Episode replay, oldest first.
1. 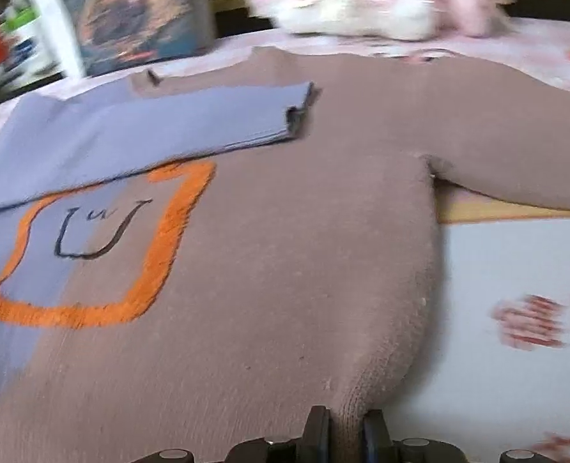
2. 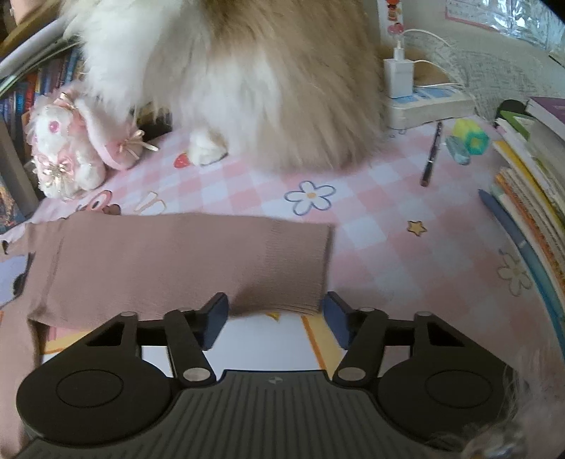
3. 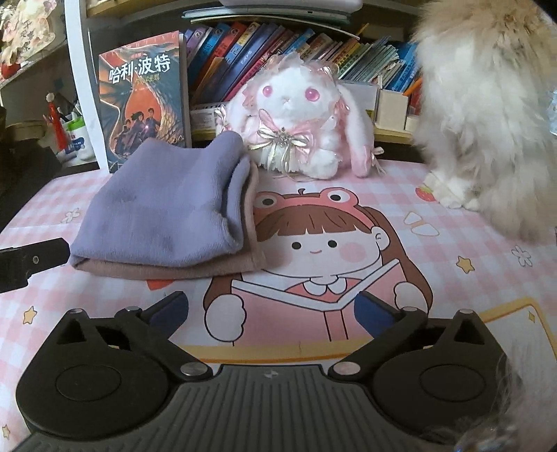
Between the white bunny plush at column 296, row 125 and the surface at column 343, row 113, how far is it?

0.065 meters

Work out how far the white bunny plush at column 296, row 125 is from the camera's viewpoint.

0.321 meters

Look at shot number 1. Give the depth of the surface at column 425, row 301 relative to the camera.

0.180 meters

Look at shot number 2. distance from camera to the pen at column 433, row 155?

0.231 meters

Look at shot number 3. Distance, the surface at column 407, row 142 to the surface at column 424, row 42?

0.235 meters

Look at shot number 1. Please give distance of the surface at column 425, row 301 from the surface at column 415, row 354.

0.024 meters

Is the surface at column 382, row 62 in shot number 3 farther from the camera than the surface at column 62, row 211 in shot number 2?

yes

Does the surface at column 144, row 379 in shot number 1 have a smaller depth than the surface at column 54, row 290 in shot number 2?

yes

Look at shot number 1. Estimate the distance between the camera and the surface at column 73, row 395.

0.170 meters

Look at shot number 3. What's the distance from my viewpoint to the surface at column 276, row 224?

0.287 meters

